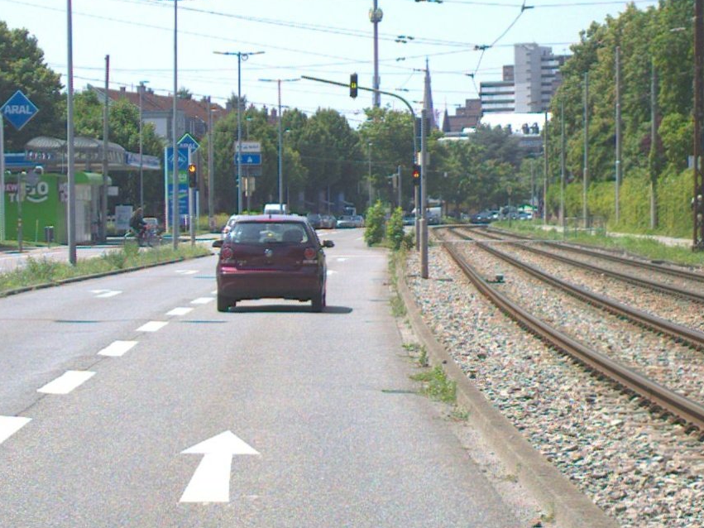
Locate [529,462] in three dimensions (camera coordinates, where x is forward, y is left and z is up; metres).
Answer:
(16.62, -1.04, -1.15)

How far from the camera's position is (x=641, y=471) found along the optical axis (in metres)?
15.7

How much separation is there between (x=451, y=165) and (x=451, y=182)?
0.40m

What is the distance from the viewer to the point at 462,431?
65.6 feet

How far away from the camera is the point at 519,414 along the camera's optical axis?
19815 mm

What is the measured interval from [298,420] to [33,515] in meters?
7.15

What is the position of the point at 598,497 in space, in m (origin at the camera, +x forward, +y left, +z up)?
(13.91, -1.21, -1.14)

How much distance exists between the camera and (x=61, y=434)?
1918cm

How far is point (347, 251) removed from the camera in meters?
43.9

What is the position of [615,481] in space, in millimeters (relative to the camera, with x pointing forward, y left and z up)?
(15128, -1397, -1145)

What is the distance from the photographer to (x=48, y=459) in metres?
17.2

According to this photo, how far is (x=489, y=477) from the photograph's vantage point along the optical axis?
16.5 metres

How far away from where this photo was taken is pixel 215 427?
19.9 meters

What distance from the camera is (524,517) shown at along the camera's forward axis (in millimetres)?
13920

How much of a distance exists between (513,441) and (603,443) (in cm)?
57

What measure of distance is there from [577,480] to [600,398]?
7.07 metres
